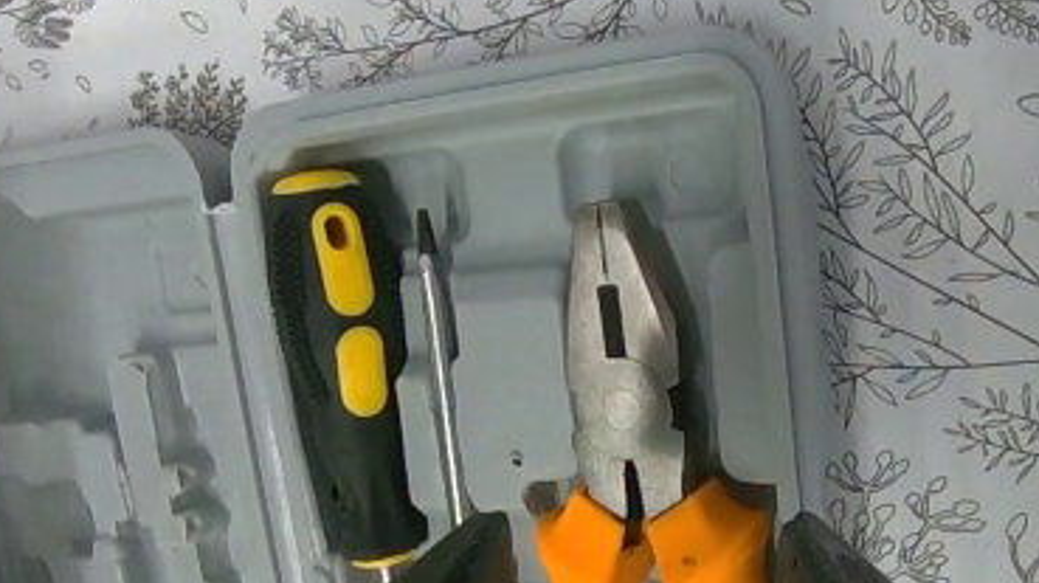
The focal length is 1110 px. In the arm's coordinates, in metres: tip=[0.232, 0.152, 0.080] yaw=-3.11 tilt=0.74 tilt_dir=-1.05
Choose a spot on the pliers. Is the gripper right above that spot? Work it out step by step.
Pliers: pixel (640, 513)
Going straight down, the gripper lands at: (763, 438)
Gap right in the picture ≈ -0.026 m
Gap up in the picture ≈ -0.018 m
Picture right, in the arm's axes = (cos(yaw), sin(yaw)) = (cos(-3.11), sin(-3.11)) = (-1.000, -0.032)
Picture up, in the arm's axes = (-sin(yaw), cos(yaw)) = (0.032, -1.000)
Move = gap right × picture right + gap up × picture up = -0.026 × (-1.000, -0.032) + (-0.018) × (0.032, -1.000) = (0.025, 0.019) m
Goal = tip + move = (0.232, 0.152) + (0.025, 0.019) = (0.257, 0.171) m
Length of the move = √(0.025² + 0.019²) = 0.031 m
Lined up (within 0.02 m)? 0.031 ≥ 0.02, so no
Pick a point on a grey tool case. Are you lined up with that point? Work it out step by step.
Grey tool case: pixel (102, 519)
Going straight down, the gripper lands at: (763, 438)
Gap right in the picture ≈ -0.176 m
Gap up in the picture ≈ -0.041 m
Picture right, in the arm's axes = (cos(yaw), sin(yaw)) = (cos(-3.11), sin(-3.11)) = (-1.000, -0.032)
Picture up, in the arm's axes = (-sin(yaw), cos(yaw)) = (0.032, -1.000)
Move = gap right × picture right + gap up × picture up = -0.176 × (-1.000, -0.032) + (-0.041) × (0.032, -1.000) = (0.175, 0.047) m
Goal = tip + move = (0.232, 0.152) + (0.175, 0.047) = (0.407, 0.199) m
Length of the move = √(0.175² + 0.047²) = 0.181 m
Lined up (within 0.02 m)? 0.181 ≥ 0.02, so no
